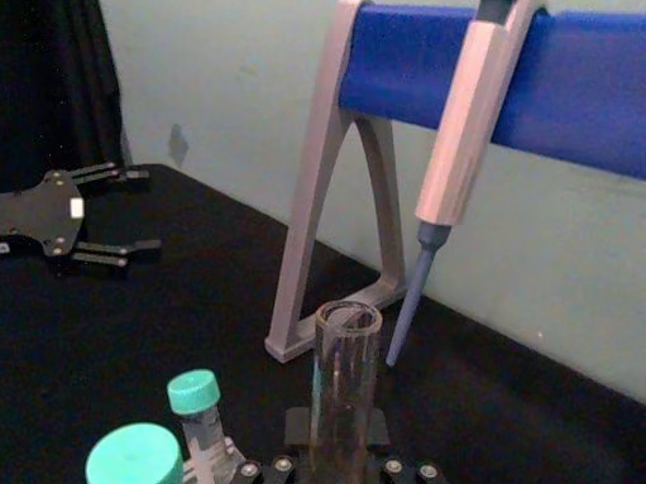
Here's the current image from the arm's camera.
The spot at x=187, y=190: how much farther than the tube seen at x=343, y=392 in millimetres?
644

how far past the spot at x=591, y=236 is the spot at x=85, y=284, depth-wise
(in millimetres)
139

Identify whichever of the spot at x=273, y=71 and the spot at x=187, y=370 lies farther from the camera.
spot at x=273, y=71

Determine whether the spot at x=202, y=243 is positioned farther from the camera than the spot at x=57, y=193.
Yep

If you measured straight from the spot at x=273, y=71 to the tube seen at x=343, y=392 with a ruler, what would you get in millimetres?
528

